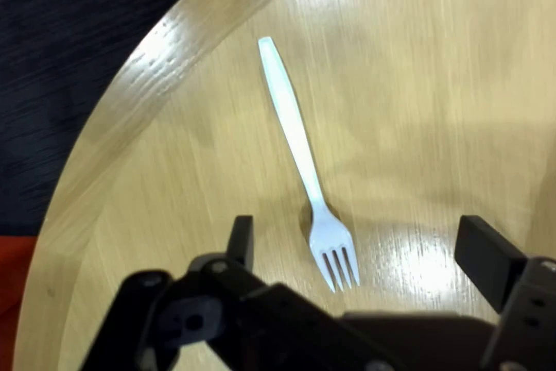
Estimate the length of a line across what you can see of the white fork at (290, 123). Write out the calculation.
Actual size: about 15.6 cm
Endpoints: (262, 37), (344, 284)
Size in pixels = sqrt((344 - 262)^2 + (284 - 37)^2) = 260 px
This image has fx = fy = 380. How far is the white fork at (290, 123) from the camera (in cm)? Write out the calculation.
Distance from the camera = focal length * actual size / size in pixels = 380 * 15.6 / 260 = 22.8 cm
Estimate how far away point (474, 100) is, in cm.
21.4
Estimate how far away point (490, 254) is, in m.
0.13
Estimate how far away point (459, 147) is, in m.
0.22
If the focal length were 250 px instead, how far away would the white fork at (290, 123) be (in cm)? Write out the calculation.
Distance from the camera = focal length * actual size / size in pixels = 250 * 15.6 / 260 = 15.0 cm
